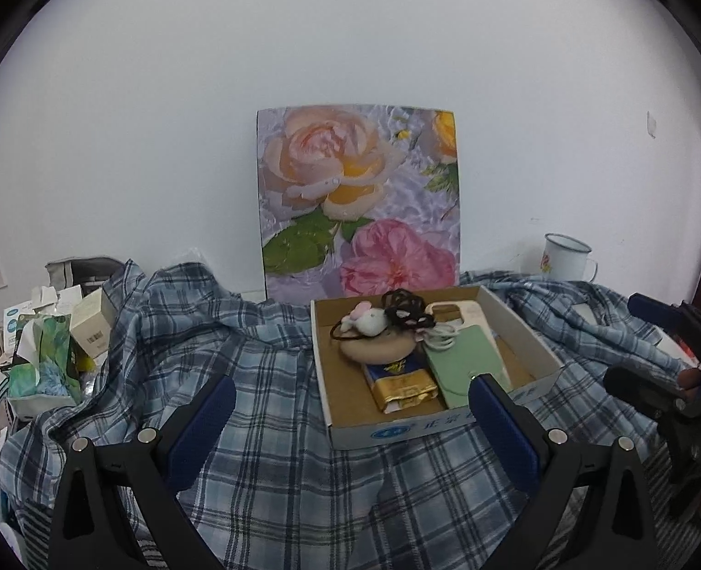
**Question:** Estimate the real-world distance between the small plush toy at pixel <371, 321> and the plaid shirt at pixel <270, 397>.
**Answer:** approx 125 millimetres

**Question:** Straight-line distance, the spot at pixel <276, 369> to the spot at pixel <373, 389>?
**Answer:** It comes to 108 millimetres.

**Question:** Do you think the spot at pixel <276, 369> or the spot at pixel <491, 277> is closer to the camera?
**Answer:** The spot at pixel <276, 369> is the nearer one.

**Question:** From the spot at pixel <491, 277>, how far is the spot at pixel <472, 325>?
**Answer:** About 191 millimetres.

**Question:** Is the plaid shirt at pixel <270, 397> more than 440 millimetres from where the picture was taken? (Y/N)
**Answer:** N.

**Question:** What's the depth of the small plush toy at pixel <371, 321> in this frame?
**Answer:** It's roughly 270 millimetres from the lens.

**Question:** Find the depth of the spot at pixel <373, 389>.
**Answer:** About 251 millimetres from the camera.

